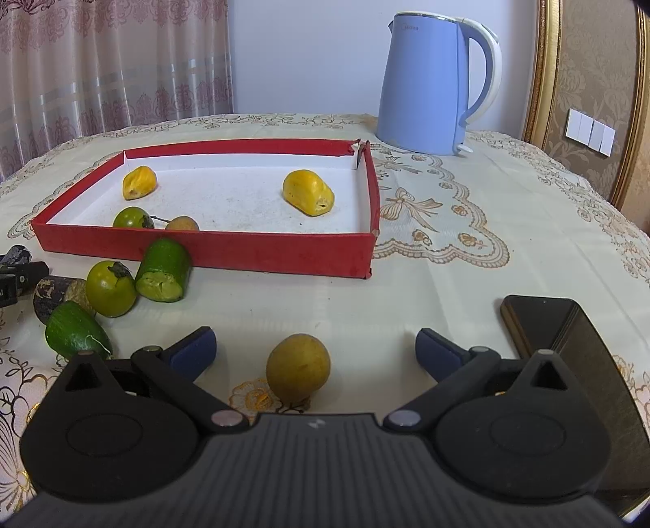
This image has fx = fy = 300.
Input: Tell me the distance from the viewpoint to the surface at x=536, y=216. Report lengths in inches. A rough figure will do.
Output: ~11 inches.
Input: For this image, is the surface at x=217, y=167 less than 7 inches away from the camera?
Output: No.
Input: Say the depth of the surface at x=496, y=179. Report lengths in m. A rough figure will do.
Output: ~0.37 meters.
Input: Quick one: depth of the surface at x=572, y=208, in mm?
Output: ~321 millimeters.
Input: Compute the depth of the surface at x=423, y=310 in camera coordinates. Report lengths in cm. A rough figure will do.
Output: ~18 centimeters.
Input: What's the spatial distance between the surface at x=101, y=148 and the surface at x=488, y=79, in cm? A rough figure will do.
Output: ~72 centimeters.
